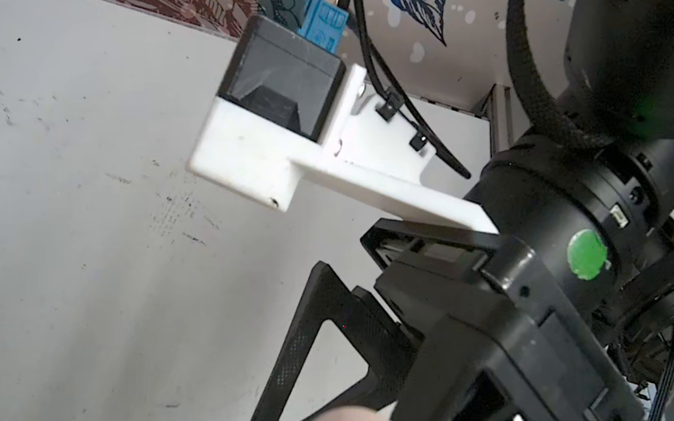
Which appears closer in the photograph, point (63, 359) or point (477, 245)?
point (477, 245)

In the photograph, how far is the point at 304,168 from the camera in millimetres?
149

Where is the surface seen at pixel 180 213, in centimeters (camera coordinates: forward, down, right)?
(45.1, 0.2, -13.0)

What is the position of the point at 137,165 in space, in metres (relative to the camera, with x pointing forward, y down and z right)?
(0.472, -0.037, -0.174)

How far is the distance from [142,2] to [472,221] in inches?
24.65

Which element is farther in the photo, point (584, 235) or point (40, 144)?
point (40, 144)

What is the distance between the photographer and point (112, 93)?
1.692ft

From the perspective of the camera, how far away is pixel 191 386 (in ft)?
1.211

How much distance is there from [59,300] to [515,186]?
0.337m

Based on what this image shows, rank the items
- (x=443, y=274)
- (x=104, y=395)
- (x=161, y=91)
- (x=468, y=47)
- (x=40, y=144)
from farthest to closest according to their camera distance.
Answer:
1. (x=468, y=47)
2. (x=161, y=91)
3. (x=40, y=144)
4. (x=104, y=395)
5. (x=443, y=274)

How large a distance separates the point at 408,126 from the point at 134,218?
325mm

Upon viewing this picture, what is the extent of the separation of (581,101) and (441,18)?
0.467 meters

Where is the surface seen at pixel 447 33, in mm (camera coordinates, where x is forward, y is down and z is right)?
(615, -193, 130)

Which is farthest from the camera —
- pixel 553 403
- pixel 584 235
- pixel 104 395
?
pixel 104 395

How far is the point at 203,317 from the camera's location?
0.400 meters

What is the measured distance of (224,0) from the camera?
0.636 metres

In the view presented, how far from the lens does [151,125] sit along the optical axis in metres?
0.502

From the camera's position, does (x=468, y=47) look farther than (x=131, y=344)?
Yes

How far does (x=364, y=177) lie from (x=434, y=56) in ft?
1.745

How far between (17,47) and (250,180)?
0.497 m

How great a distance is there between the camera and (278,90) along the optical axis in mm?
147

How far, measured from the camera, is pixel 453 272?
0.463 feet

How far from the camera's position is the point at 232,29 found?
0.667m
